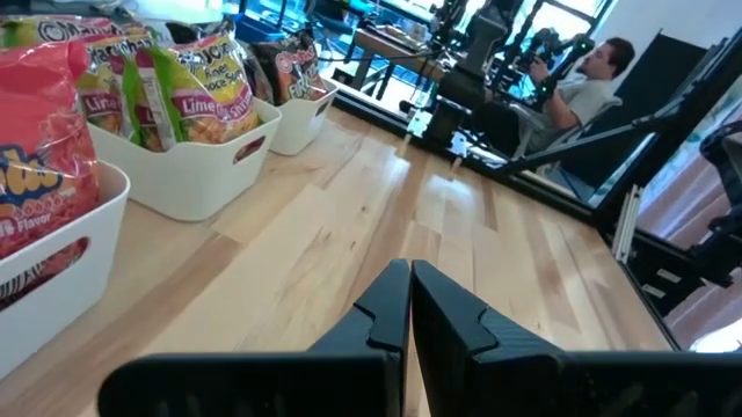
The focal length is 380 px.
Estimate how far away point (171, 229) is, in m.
0.31
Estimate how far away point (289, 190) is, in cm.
43.1
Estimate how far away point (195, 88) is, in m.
0.28
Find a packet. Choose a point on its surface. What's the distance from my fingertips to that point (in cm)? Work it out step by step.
Where the fingertips would meet: pixel (409, 278), depth: about 11.0 cm
Packet: pixel (286, 56), depth: about 45.3 cm
Ahead = object depth - fingertip depth = 45.3 - 11.0 = 34.3 cm
Right of the fingertips: about -11.7 cm
Down from the fingertips: about -20.9 cm
Straight-line distance = sqrt(ahead^2 + right^2 + down^2) = sqrt(34.3^2 + (-11.7)^2 + (-20.9)^2) = 41.8 cm
